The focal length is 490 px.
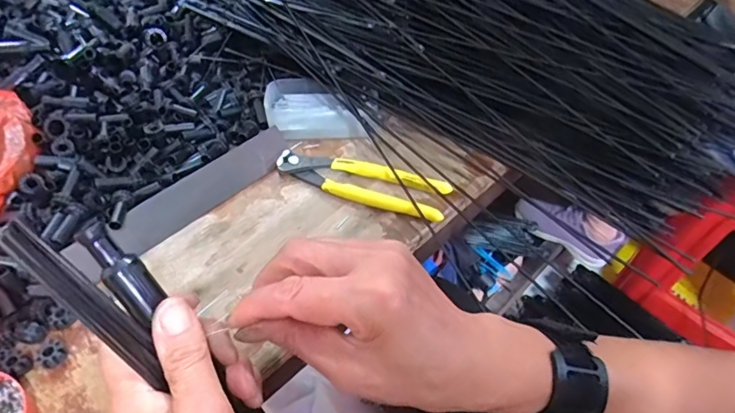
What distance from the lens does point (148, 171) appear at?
0.449 meters

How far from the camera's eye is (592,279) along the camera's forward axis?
1.187m

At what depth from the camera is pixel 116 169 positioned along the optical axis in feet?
1.504

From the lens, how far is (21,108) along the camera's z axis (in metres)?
0.476

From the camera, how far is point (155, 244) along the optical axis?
0.426 metres

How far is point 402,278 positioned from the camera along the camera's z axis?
0.742 feet

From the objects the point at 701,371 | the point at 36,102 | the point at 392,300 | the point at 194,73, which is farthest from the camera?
the point at 194,73

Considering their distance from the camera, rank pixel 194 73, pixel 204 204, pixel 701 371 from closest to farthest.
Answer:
pixel 701 371 < pixel 204 204 < pixel 194 73

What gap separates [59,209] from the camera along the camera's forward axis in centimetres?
40.3

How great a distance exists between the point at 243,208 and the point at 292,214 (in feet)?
0.153

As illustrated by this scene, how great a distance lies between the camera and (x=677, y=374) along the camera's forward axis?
0.285m

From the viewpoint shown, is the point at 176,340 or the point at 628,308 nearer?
the point at 176,340

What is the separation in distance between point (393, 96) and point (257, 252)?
0.690 feet

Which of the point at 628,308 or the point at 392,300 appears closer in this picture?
the point at 392,300

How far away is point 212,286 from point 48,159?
0.192 m

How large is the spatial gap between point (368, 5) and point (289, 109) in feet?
0.461

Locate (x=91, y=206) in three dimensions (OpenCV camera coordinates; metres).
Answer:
(-0.233, 0.000, 0.409)

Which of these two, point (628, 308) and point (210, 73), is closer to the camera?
point (210, 73)

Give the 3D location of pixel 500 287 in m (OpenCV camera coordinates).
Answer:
(0.277, 0.168, 1.011)

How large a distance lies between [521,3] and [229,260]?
363mm

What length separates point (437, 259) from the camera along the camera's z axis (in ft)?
2.878

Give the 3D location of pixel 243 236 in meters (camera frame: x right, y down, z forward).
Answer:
(-0.110, 0.027, 0.432)

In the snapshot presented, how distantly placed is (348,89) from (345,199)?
120mm
